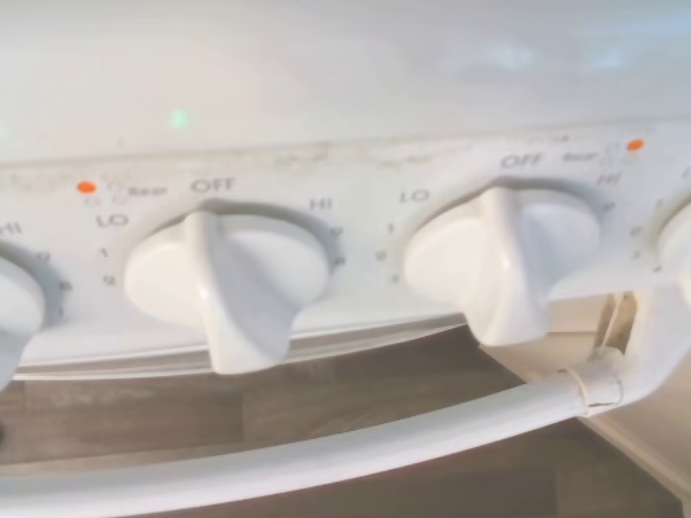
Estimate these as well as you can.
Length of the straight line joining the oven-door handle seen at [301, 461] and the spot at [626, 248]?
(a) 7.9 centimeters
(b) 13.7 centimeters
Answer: (b) 13.7 centimeters
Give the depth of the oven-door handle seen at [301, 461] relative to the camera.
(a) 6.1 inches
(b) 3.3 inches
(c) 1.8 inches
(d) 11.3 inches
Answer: (d) 11.3 inches
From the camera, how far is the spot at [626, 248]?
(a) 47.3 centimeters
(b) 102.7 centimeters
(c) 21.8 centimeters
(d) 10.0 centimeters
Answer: (c) 21.8 centimeters
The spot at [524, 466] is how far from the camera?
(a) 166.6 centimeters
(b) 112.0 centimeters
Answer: (b) 112.0 centimeters
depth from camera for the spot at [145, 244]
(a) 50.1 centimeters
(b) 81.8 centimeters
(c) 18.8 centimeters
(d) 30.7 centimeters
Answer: (c) 18.8 centimeters
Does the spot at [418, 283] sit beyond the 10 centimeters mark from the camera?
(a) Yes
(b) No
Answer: (a) Yes
